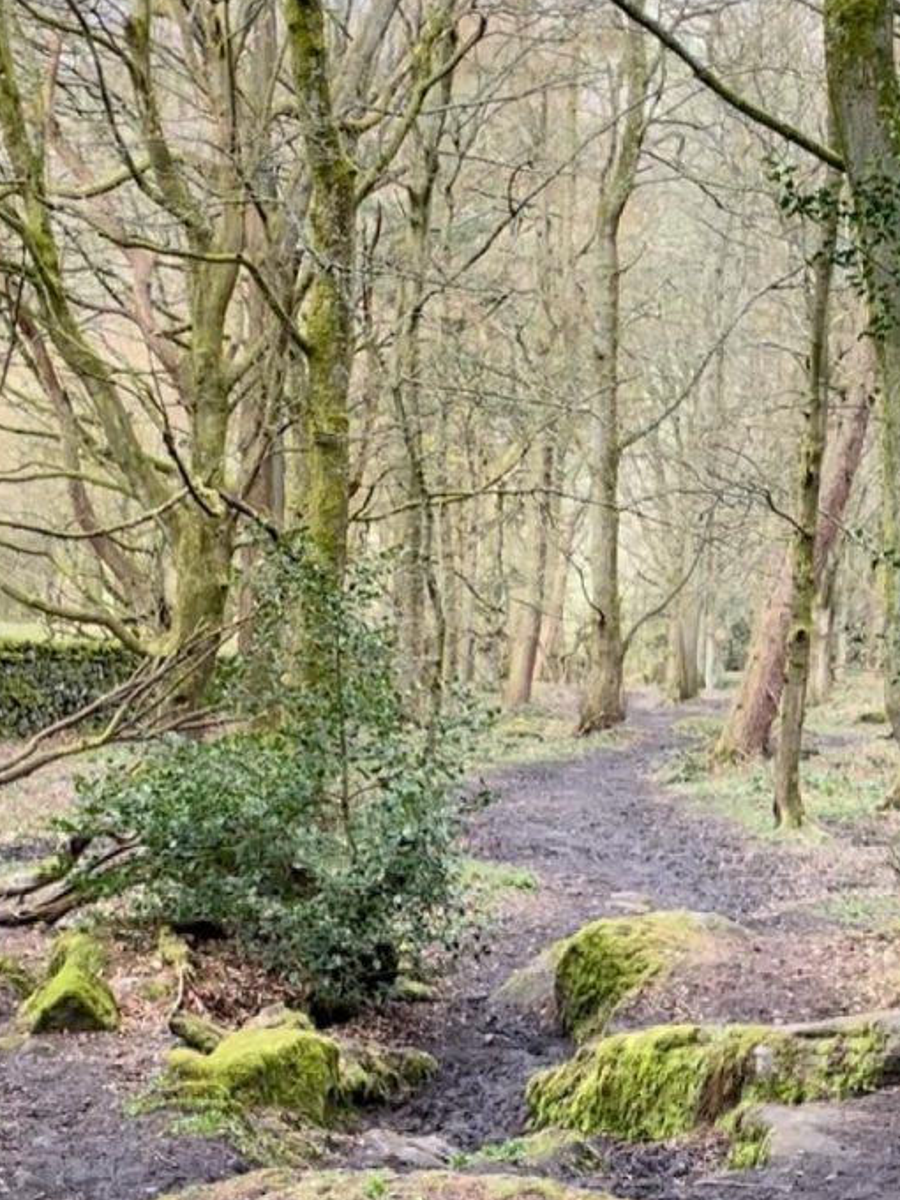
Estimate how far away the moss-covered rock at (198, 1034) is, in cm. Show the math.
Edges: (169, 1017), (223, 1040)
True span ≈ 33.6 cm
Span in pixels = √((223 − 169)² + (1040 − 1017)²) = 59 px
Focal length ≈ 1450 px
Distance = focal length × true span / span in pixels = 1450 × 33.6 / 59 = 825.8 cm
